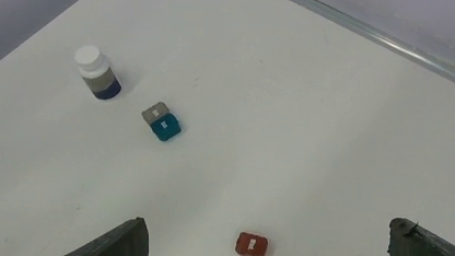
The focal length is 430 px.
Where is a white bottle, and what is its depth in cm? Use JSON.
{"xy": [96, 74], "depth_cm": 65.4}
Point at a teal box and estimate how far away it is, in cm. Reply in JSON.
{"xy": [162, 124], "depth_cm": 65.2}
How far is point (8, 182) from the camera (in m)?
0.65
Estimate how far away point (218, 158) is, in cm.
64.7
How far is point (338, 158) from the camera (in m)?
0.64
